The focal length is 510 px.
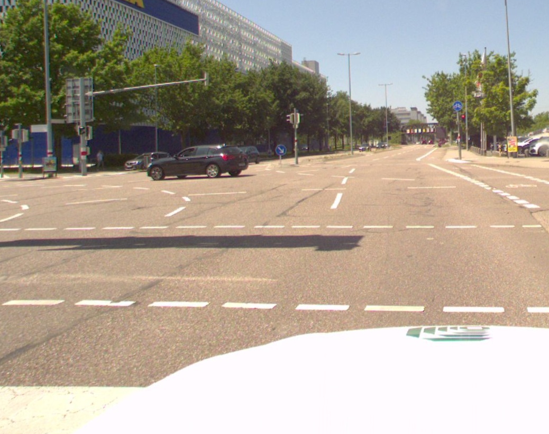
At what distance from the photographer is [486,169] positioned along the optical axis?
65.5 ft

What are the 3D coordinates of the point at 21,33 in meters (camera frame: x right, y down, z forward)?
(-20.26, -15.65, 50.47)

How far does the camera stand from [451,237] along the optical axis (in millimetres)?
7403

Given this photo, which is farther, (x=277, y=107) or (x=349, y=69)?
(x=277, y=107)

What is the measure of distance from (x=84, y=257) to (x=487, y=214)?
6.22 meters

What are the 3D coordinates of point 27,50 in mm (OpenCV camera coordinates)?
(-19992, -14388, 51028)

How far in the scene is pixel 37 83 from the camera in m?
49.7

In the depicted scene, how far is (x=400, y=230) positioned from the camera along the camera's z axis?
26.3 feet

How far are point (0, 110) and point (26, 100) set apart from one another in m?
1.90

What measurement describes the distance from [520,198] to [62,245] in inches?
337

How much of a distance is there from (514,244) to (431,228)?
5.70 ft

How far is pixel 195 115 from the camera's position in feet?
232

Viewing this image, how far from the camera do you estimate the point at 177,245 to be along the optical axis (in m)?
8.17

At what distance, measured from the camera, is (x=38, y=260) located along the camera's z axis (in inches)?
313

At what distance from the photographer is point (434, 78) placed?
62.5 metres

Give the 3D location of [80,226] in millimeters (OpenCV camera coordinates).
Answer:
(-3209, 86, 10894)

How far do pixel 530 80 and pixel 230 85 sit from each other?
144 feet

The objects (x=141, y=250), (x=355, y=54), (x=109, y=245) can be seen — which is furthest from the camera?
(x=355, y=54)

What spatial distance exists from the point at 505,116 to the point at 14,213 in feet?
83.3

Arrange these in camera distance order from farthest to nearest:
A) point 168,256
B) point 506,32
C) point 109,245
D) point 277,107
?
point 277,107 > point 506,32 > point 109,245 > point 168,256

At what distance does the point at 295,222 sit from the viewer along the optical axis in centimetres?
959

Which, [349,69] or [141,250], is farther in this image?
[349,69]

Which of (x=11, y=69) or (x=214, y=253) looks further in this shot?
(x=11, y=69)
